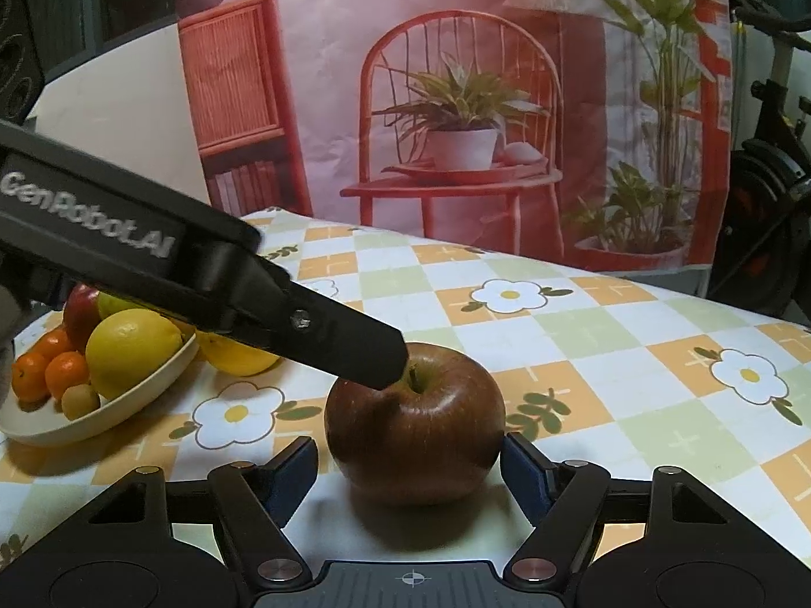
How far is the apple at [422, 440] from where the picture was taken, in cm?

approx. 12.1 cm

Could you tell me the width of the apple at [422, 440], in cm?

approx. 5.7 cm

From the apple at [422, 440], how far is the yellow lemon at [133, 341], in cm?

approx. 18.2 cm

